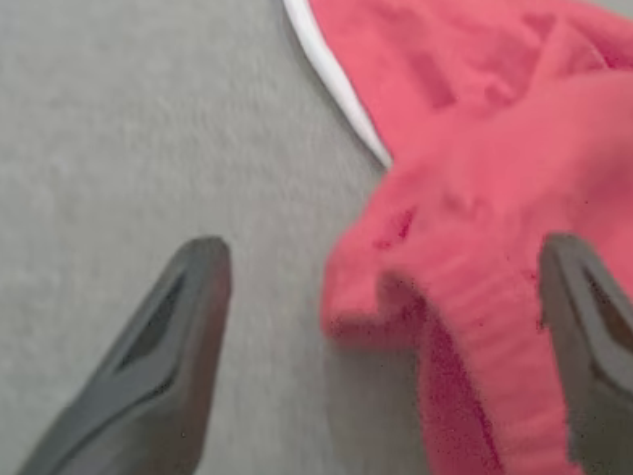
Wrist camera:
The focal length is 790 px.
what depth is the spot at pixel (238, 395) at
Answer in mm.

approximately 177mm

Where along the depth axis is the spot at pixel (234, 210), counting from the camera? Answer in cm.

approximately 21.0cm

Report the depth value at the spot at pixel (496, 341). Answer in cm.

approximately 13.6cm

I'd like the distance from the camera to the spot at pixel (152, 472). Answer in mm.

approximately 80mm

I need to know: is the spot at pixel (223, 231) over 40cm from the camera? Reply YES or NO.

NO

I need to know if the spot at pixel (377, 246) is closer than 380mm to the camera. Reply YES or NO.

YES

